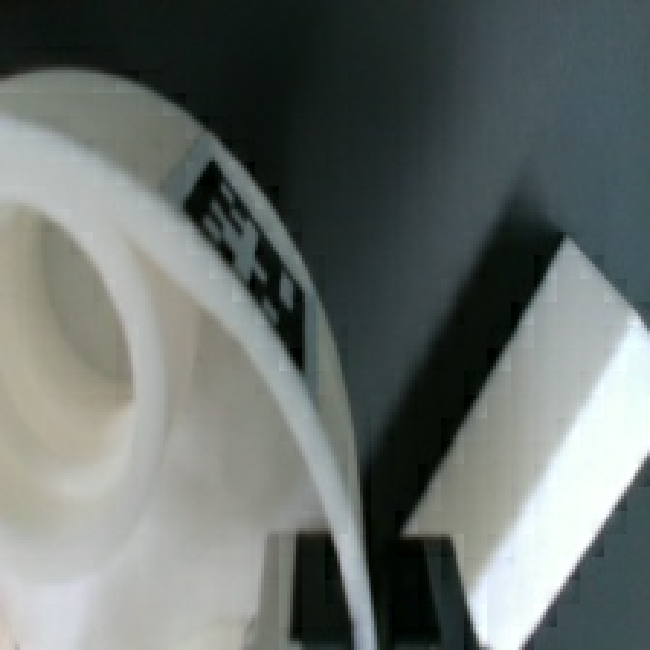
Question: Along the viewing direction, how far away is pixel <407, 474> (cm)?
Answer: 14.1

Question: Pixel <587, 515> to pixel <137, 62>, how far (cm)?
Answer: 12.2

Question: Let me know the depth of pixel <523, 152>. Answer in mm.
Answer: 120

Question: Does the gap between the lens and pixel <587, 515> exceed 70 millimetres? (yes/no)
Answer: yes

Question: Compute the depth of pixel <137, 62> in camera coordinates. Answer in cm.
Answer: 10.8

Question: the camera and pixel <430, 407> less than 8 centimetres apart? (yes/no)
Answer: no

